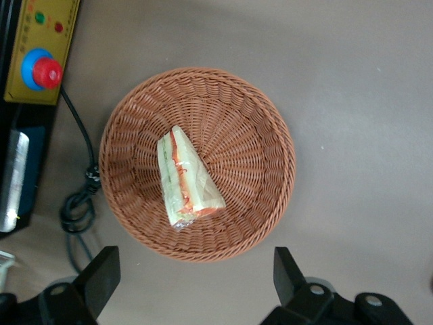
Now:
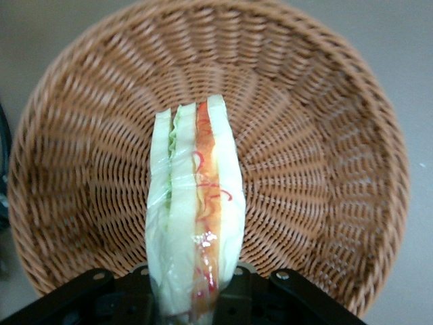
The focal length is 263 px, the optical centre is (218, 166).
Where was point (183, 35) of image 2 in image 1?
[176, 88]
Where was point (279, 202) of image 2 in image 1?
[234, 173]
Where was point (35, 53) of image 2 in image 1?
[98, 96]
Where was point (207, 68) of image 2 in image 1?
[192, 100]
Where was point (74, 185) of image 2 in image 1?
[128, 168]
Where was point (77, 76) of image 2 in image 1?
[125, 115]
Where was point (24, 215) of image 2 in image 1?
[109, 186]
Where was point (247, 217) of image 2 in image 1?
[218, 181]
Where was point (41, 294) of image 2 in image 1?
[121, 222]
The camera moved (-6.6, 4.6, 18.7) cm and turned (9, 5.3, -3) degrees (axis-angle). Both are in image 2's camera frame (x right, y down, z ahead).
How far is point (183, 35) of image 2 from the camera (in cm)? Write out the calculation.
Match in image 1: (176, 88)
Lens distortion: small
Corrected for the turn = (176, 88) rotated by (-9, -5.3, 3) degrees = (155, 128)
Shift in y = 128 - 35 = 93 px
Pixels from centre = 128 - 166 = -38 px
Depth = (focal length * move down - pixels from centre * move ahead) / shift = (263 * 4.6 - (-38) * 18.7) / 93 = (1209.8 - (-710.6)) / 93 = 1920.4 / 93 = 20.6 cm
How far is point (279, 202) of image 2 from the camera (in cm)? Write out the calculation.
Match in image 1: (234, 173)
Lens distortion: small
Corrected for the turn = (234, 173) rotated by (-9, -5.3, 3) degrees = (208, 215)
Shift in x = 208 - 279 = -71 px
Pixels from centre = 208 - 218 = -10 px
Depth = (focal length * move right - pixels from centre * move ahead) / shift = (263 * (-6.6) - (-10) * 18.7) / (-71) = (-1735.8 - (-187)) / (-71) = -1548.8 / (-71) = 21.8 cm
